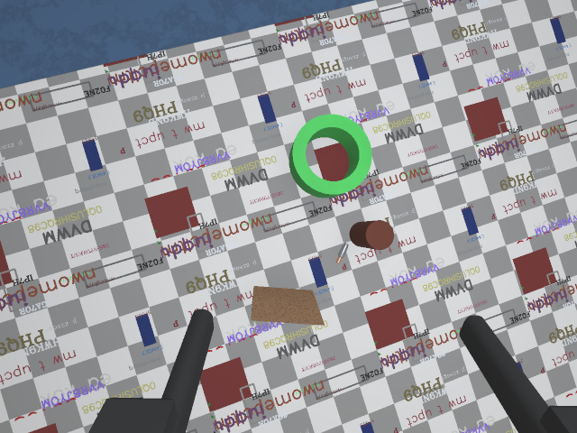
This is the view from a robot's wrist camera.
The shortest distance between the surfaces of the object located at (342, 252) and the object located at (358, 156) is 71 millimeters.
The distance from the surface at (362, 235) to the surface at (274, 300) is 148 millimeters.
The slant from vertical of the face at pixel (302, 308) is 15 deg.
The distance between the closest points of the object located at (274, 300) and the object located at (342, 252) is 55 millimeters.
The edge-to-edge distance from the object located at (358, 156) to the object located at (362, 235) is 49 millimeters.
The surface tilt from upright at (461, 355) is 90 deg.
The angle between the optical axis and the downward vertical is 6 deg.
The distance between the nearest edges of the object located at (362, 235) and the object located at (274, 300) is 94 millimeters.
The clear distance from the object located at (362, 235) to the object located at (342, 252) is 7 millimeters.
